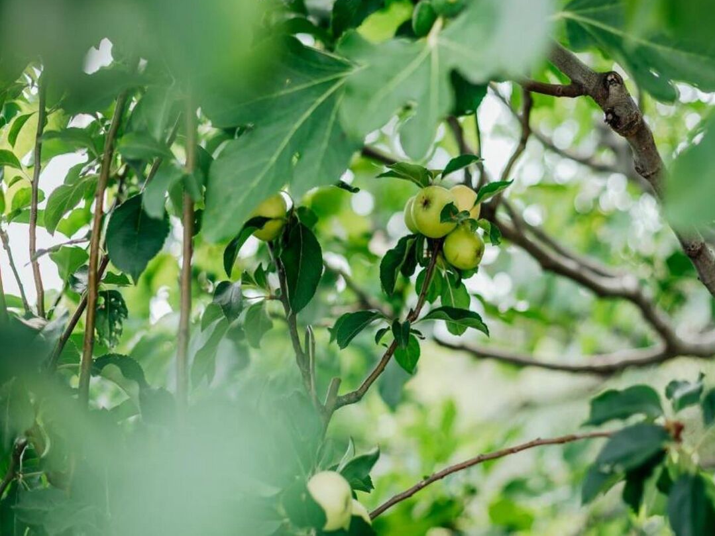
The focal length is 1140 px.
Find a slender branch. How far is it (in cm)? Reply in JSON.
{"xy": [95, 250], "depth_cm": 98.5}
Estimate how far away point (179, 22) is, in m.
0.685
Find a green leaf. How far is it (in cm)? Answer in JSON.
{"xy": [277, 135], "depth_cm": 89.4}
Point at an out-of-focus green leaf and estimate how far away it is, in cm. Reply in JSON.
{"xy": [134, 237], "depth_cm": 100.5}
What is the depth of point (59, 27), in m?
0.715
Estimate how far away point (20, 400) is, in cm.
101.1
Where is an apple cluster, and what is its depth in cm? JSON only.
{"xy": [452, 231], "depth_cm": 111.3}
